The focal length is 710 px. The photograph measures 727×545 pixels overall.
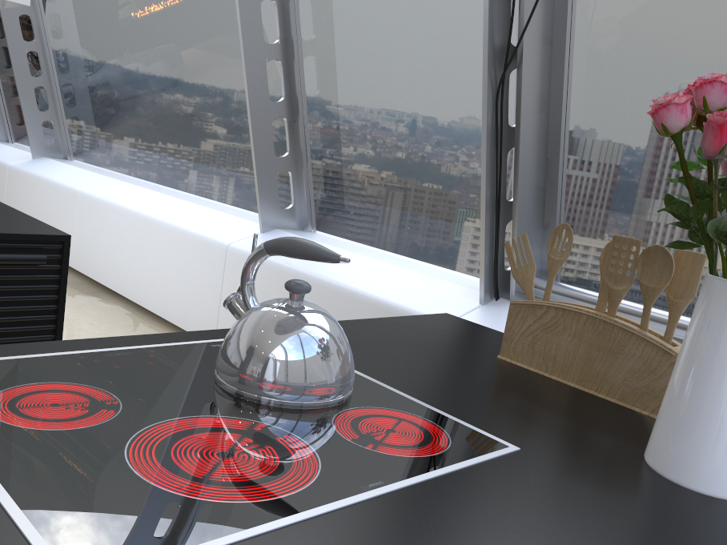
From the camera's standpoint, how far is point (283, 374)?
1.02 m

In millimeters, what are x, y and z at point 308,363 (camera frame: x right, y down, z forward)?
(-80, 133, 1030)

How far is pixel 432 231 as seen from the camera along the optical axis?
3.41 metres

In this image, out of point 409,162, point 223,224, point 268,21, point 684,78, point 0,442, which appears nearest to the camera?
point 0,442

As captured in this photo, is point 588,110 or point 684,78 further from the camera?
point 588,110

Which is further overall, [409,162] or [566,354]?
[409,162]

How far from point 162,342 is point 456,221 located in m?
2.23

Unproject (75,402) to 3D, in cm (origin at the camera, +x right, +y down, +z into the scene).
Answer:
(-37, 17, 91)

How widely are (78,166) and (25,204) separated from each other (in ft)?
1.78

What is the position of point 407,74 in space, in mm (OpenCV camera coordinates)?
(202, -904, 3249)

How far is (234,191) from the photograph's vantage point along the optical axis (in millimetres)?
4622

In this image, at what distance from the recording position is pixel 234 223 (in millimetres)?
4150

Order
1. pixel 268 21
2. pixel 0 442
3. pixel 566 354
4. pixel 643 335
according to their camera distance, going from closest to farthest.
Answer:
1. pixel 0 442
2. pixel 643 335
3. pixel 566 354
4. pixel 268 21

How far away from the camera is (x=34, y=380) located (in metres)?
0.96

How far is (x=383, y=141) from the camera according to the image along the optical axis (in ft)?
11.4

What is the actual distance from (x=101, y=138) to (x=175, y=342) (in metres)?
5.17

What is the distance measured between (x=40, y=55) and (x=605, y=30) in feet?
17.4

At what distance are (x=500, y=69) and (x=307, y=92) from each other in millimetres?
1451

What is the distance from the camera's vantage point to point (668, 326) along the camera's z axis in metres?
1.28

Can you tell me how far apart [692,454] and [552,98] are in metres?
2.00

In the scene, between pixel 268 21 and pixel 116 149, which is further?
pixel 116 149

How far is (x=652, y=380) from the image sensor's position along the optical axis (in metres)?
1.26

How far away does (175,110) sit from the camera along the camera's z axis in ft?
16.0
